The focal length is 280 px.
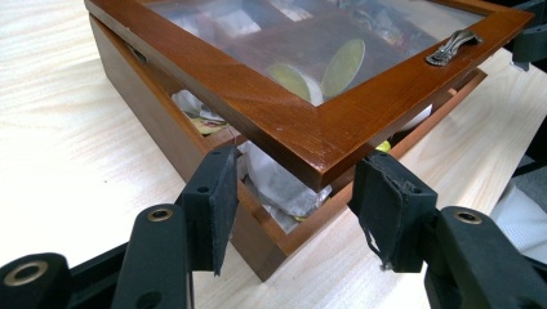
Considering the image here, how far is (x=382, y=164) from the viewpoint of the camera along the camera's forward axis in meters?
0.085

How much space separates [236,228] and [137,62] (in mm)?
111

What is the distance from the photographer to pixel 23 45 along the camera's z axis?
217 millimetres

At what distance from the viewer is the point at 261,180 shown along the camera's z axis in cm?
14.9

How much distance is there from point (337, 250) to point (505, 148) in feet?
0.740

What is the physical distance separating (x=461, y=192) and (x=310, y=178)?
0.206 m

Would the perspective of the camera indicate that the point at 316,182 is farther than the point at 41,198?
No

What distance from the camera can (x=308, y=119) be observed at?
0.091 metres

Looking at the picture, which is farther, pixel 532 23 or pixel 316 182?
pixel 532 23

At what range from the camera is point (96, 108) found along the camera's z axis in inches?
7.76

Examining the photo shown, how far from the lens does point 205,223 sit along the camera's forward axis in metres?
0.072

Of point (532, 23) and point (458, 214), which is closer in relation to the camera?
point (458, 214)

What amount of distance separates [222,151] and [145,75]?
91mm

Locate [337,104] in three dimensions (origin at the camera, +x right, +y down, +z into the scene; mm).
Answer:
(22, -18, 98)

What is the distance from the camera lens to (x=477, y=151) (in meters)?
0.264

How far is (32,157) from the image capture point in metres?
0.166

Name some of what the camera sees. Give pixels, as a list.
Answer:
- glass lid (303,83)

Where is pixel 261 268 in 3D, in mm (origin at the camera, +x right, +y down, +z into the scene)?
(-6, 58, 144)
